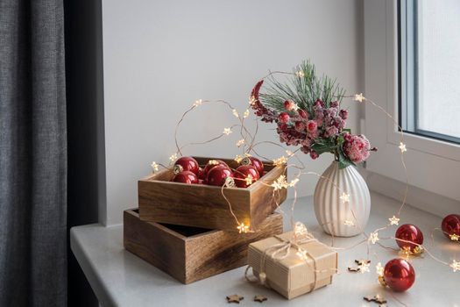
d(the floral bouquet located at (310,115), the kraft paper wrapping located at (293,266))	0.3 meters
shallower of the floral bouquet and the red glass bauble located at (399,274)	the red glass bauble
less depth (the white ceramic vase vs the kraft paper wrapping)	the kraft paper wrapping
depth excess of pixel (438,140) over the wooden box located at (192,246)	0.3 meters
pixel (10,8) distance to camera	1.7 meters
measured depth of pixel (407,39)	1.9 meters
